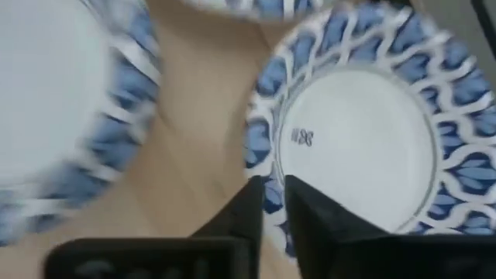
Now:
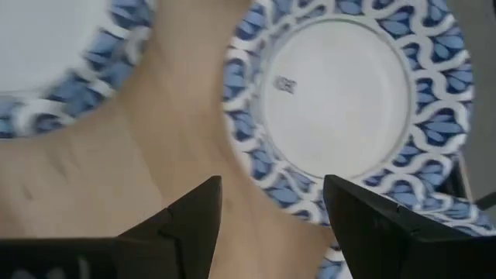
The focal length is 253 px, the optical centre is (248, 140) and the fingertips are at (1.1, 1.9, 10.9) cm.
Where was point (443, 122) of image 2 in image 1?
[478, 168]
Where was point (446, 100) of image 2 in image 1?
[476, 144]
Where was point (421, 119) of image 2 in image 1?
[451, 164]
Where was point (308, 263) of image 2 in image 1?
out of view
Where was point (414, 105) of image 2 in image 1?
[440, 151]
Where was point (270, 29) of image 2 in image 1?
[288, 83]
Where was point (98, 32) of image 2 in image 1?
[99, 117]
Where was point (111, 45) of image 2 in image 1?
[116, 130]
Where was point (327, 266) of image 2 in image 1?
out of view
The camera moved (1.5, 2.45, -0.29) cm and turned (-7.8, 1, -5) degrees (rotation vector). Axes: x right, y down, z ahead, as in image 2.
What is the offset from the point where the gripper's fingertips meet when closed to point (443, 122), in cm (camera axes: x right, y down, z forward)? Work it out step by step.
Match in image 1: (478, 168)
Lens distortion: small
Without the rotation = (478, 168) rotated by (7.8, -1, 5) degrees = (466, 153)
Shift in y = 153 − 122 = 31 px
Pixels from centre = 153 − 140 = 13 px
Depth = (focal length × move down − pixels from centre × move ahead) / shift = (253 × 2.45 − 13 × (-0.29)) / 31 = (619.85 − (-3.77)) / 31 = 623.62 / 31 = 20.1 cm
Right of the camera ≈ 15.8 cm
Down from the camera ≈ -1.4 cm
From the fingertips = (right, down, depth) − fingertips = (15.8, -1.4, 20.1) − (1.1, 1.9, 10.9) = (14.7, -3.3, 9.2) cm
If I closed now, would that point be between the fingertips? no
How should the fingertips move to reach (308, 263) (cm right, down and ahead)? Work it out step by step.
Match in image 1: out of view, so can't triangulate
Estimated depth ≈ 22.1 cm
Right of the camera = (x − centre x) × depth / focal length = (308 − 248) × 22.1 / 253 = 5.2 cm
Down from the camera = (y − centre y) × depth / focal length = (263 − 140) × 22.1 / 253 = 10.7 cm
From the fingertips = (right, down, depth) − fingertips = (5.2, 10.7, 22.1) − (1.1, 1.9, 10.9) = (4.1, 8.8, 11.2) cm
If I closed now, would that point be between the fingertips? no
